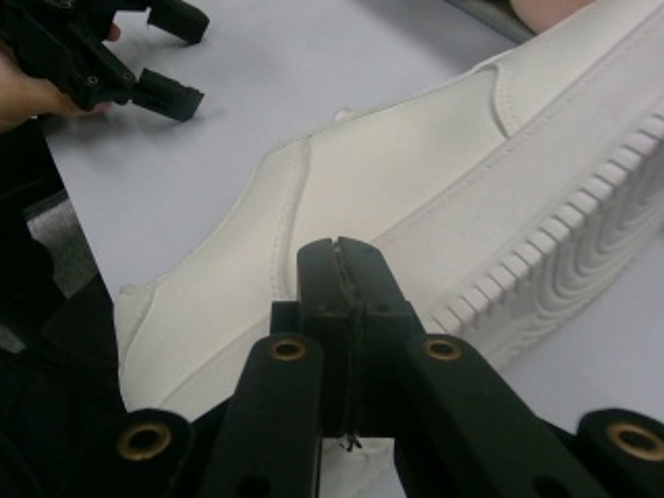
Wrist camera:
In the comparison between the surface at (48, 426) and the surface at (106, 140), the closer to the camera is the surface at (48, 426).
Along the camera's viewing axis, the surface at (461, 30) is 30.8 cm out.
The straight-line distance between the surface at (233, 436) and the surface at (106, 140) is 29.6 cm.
